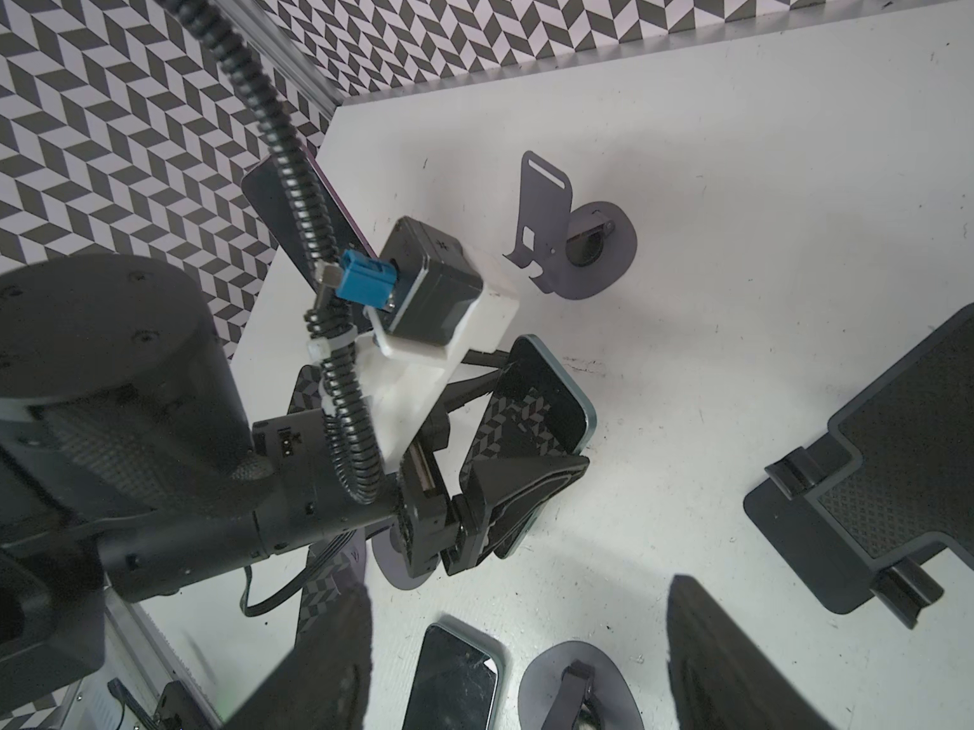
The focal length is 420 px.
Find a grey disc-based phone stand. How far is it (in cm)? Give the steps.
Location: (581, 244)
Endpoints: (519, 210), (621, 275)
Size in the image = √((621 − 519)² + (275 − 210)²) = 121 px
Physical size ≈ 9.8 cm
Depth = focal length × physical size ÷ size in the image = 420 × 9.8 ÷ 121 = 34.0 cm
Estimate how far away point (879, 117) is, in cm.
29.6
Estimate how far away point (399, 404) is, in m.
0.172
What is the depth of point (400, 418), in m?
0.175
